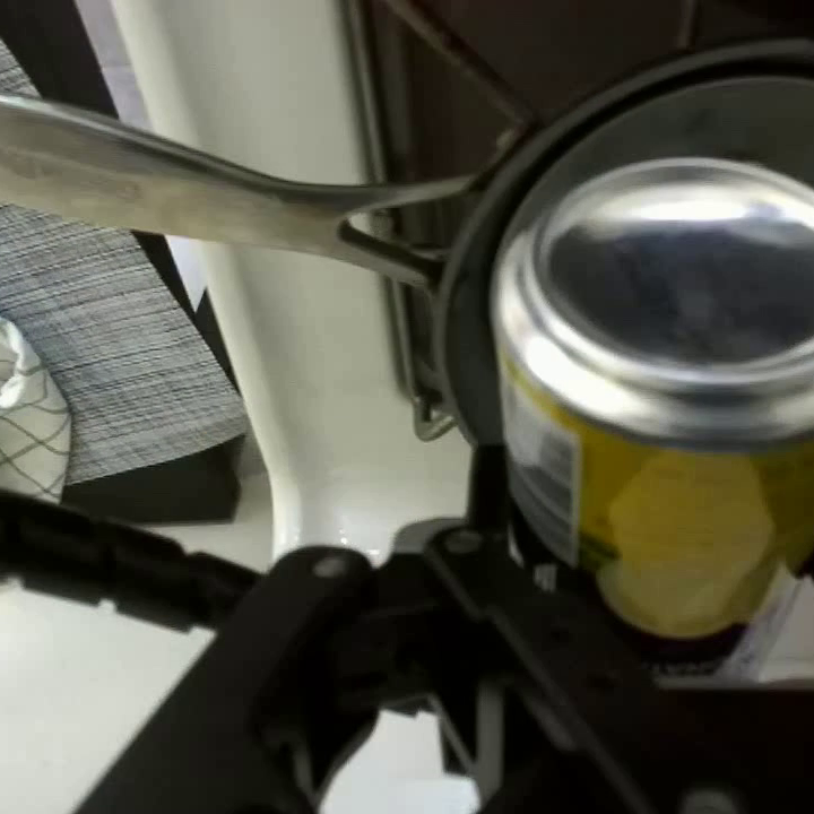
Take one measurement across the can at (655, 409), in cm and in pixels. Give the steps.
Physical size ≈ 7.0 cm
Opposite edges: (582, 570), (764, 169)
Apparent size = √((764 − 582)² + (570 − 169)²) = 440 px
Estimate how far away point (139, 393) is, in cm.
62.8
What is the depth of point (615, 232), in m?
0.126
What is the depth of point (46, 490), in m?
0.682
